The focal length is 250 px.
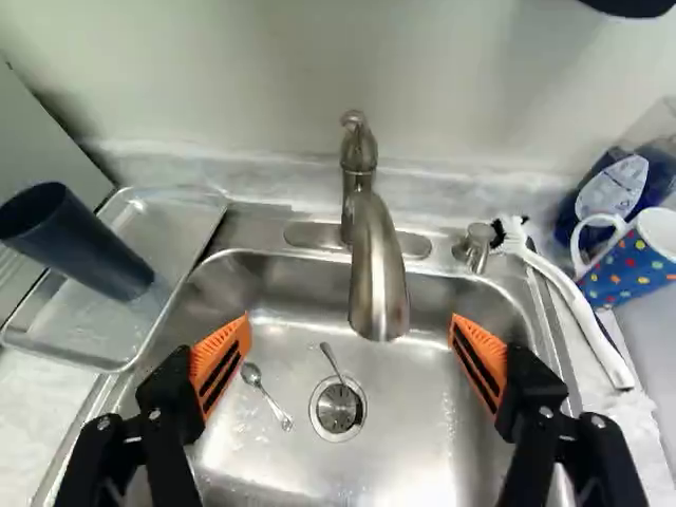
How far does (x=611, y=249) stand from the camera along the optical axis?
0.32 m

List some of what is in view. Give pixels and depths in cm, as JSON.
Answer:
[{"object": "soap pump", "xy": [479, 245], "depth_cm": 38.4}, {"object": "white brush", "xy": [570, 300], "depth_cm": 37.0}, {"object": "soap bottle", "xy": [624, 180], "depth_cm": 30.4}, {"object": "dark blue cup", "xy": [80, 241], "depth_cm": 29.7}, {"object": "drain", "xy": [338, 409], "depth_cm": 50.4}, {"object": "faucet", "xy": [377, 269], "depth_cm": 18.8}]

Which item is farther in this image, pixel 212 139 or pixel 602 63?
pixel 212 139

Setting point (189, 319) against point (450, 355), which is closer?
point (189, 319)

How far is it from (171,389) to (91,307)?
0.42m

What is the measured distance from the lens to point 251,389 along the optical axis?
20.40 inches

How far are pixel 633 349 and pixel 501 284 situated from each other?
0.20 metres

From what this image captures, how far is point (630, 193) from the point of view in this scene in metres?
0.30

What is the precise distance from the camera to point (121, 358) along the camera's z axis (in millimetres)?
336

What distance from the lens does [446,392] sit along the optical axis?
507mm

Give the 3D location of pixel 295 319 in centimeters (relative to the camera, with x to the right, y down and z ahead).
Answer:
(-11.9, 13.0, 57.6)

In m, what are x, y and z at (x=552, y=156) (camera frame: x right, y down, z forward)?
(0.320, -0.165, 0.387)

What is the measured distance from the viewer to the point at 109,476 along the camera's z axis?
9.0 cm

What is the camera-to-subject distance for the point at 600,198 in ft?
1.10

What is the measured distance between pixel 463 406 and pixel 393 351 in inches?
6.42

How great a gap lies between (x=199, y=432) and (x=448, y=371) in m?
0.51

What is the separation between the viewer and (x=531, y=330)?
0.36 m

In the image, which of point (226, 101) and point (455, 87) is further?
point (226, 101)
